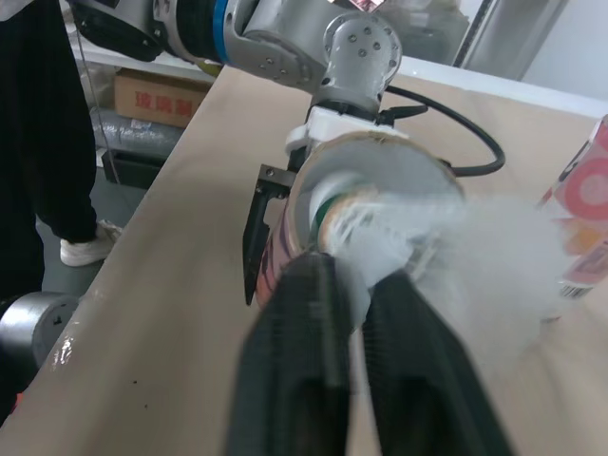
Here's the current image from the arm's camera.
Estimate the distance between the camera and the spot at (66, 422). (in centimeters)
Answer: 18.3
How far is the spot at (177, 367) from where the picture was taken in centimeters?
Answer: 21.0
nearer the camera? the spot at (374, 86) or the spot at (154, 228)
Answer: spot at (374, 86)
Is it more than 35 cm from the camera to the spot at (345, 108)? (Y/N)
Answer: N
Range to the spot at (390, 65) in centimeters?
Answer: 24.8
